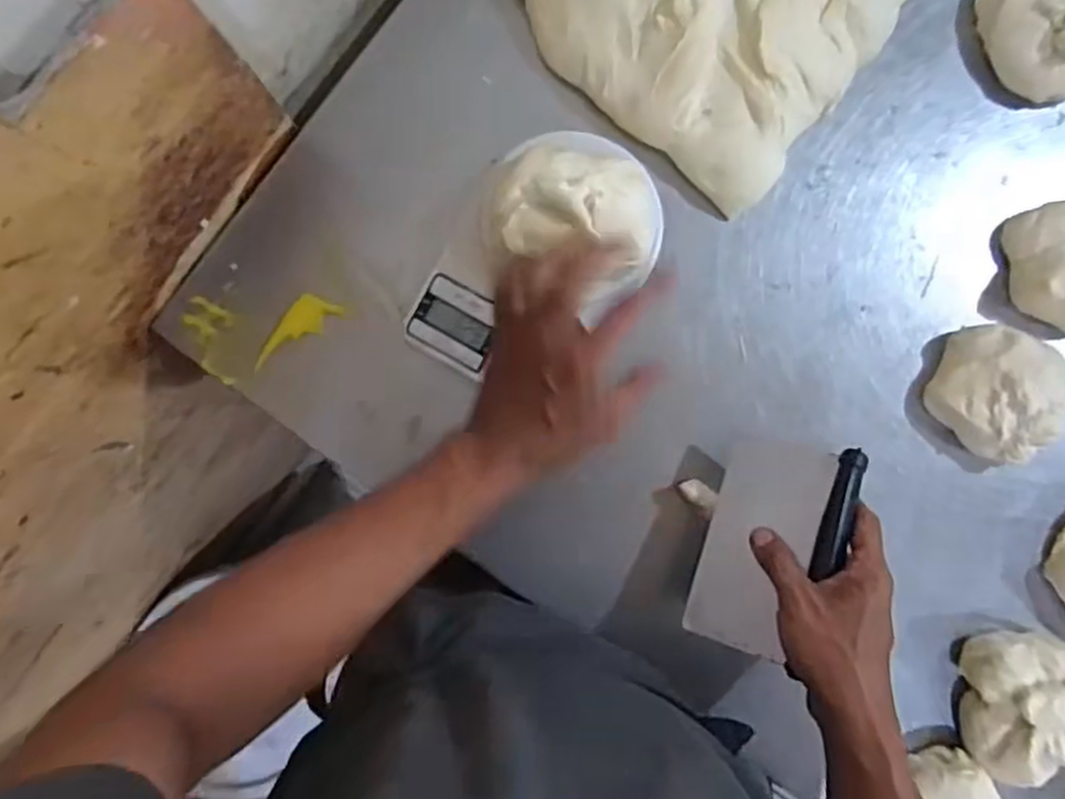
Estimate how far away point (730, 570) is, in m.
0.520
